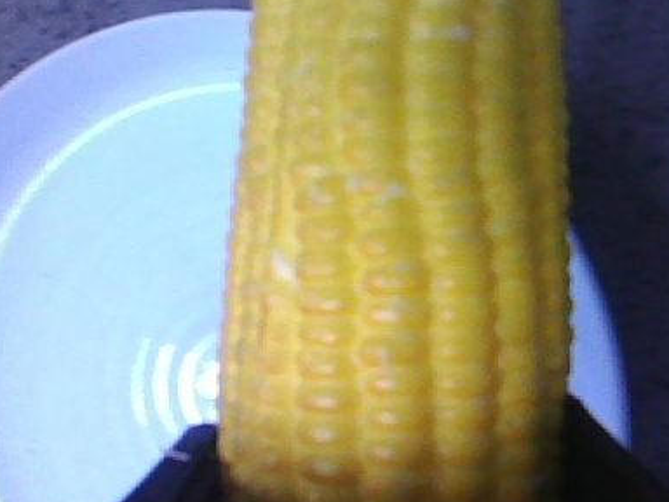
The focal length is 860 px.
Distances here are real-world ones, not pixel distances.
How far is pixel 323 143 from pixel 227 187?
12.8 centimetres

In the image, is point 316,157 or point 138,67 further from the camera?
point 138,67

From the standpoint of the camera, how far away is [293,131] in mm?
101

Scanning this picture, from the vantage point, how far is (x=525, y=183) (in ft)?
0.333

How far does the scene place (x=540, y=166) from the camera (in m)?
0.104

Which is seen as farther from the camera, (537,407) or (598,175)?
(598,175)

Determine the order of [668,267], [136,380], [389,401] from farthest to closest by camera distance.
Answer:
[136,380], [668,267], [389,401]

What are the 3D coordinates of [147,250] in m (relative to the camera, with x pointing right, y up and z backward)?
(-0.049, 0.000, -0.229)

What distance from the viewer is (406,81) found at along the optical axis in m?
0.097

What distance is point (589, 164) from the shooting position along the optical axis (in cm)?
20.4

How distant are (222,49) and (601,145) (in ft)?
0.312

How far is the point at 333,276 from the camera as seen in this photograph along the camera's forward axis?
9.7cm

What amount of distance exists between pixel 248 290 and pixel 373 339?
0.019 meters

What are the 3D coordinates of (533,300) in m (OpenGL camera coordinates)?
(0.024, -0.006, -0.101)

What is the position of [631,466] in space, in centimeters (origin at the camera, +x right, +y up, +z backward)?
(3.3, -2.4, -9.4)

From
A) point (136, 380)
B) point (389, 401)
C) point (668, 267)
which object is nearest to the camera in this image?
point (389, 401)

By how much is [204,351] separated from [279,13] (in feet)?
0.432

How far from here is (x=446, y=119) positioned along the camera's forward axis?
9.7 cm

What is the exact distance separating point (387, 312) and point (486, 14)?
0.121 feet

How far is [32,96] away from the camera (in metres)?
0.221

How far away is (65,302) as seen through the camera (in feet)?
0.768

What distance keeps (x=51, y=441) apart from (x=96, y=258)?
0.165 ft

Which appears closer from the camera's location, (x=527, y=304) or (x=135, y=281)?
(x=527, y=304)
